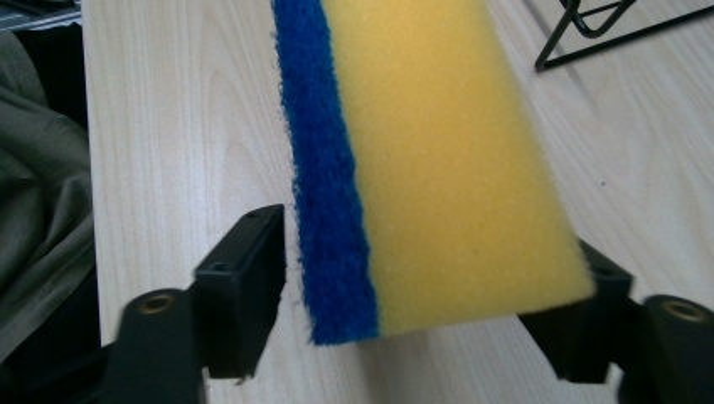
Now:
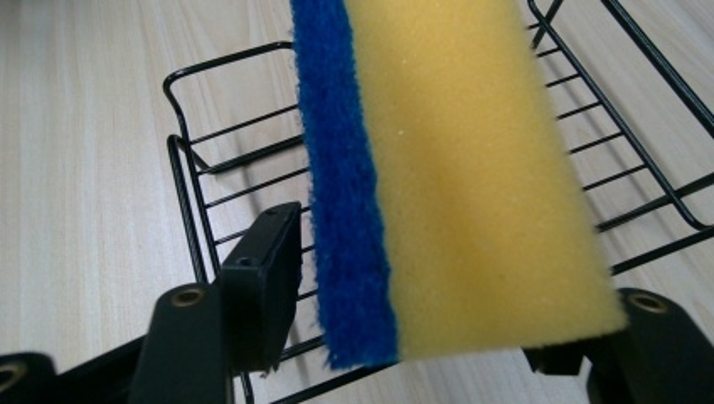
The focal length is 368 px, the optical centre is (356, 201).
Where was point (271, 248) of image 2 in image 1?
on the gripper
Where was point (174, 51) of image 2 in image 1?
out of view
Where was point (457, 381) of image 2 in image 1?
out of view
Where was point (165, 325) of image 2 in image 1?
on the gripper
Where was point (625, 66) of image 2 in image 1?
out of view
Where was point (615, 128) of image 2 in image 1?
out of view
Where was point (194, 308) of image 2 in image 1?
on the gripper
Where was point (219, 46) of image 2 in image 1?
out of view
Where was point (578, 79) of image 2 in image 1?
out of view
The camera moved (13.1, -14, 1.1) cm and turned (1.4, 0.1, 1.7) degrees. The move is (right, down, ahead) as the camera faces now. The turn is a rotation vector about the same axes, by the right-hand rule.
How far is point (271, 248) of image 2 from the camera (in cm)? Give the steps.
Same point in image 1: it moves with the camera, so can't triangulate
Depth ≈ 8.0 cm
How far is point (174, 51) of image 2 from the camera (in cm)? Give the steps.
Same point in image 1: out of view, so can't triangulate
Depth ≈ 24.3 cm
